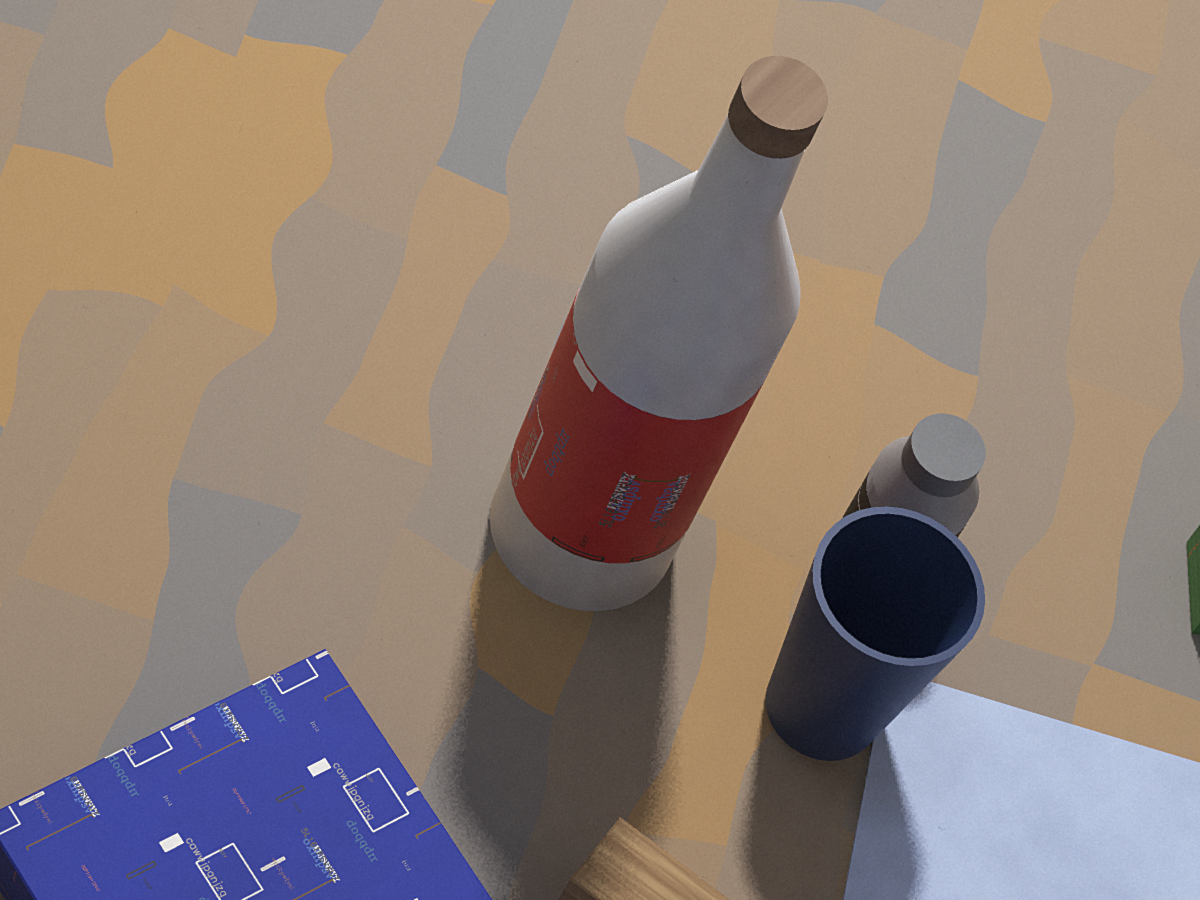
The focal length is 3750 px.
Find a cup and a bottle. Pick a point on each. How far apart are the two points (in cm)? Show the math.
Cup: at (887, 608), depth: about 145.5 cm
Bottle: at (660, 359), depth: about 132.5 cm
Gap across the image: about 13.0 cm
Depth gap = 145.5 - 132.5 = 13.0 cm
Distance = sqrt(gap across the image^2 + depth gap^2) = sqrt(13.0^2 + 13.0^2) = 18.4 cm
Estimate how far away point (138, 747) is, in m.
1.372
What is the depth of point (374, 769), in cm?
138.9
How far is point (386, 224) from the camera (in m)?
1.552
